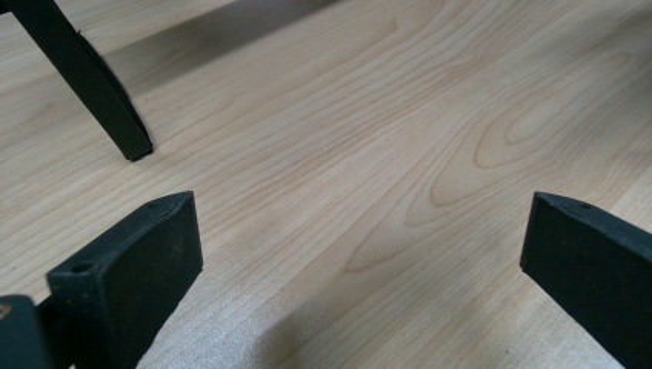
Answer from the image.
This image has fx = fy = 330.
The range from the camera to the black shelf leg @ [83, 79] is 23 cm.
The depth at pixel [480, 119] is 28 cm.
As for pixel [312, 325] and pixel [571, 189], the farther away is pixel [571, 189].
The front-to-back separation from pixel [300, 308] back to pixel [46, 88] is 21 cm.
In this image, the depth of pixel [603, 269] is roughly 7 cm.
Pixel [222, 103] appears at a camera distance of 33 cm.
Pixel [222, 103] lies at a distance from the black shelf leg @ [83, 79] of about 12 cm.
